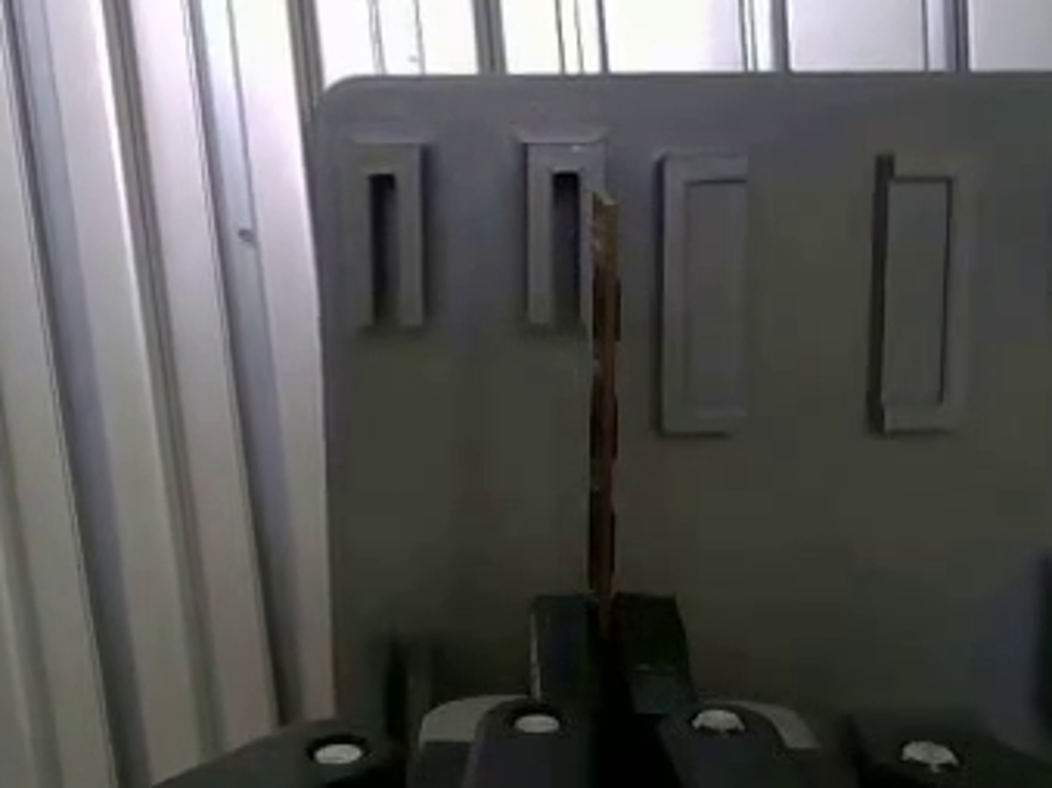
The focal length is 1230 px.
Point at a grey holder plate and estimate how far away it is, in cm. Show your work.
Location: (938, 367)
Endpoints: (834, 76), (834, 708)
Span in the image = 708 - 76 = 632 px
Physical span ≈ 14.1 cm
Distance from the camera = focal length × physical span / span in the image = 1230 × 14.1 / 632 = 27.4 cm
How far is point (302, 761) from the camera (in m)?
0.108
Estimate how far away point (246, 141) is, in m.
0.267
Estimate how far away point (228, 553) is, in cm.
28.0
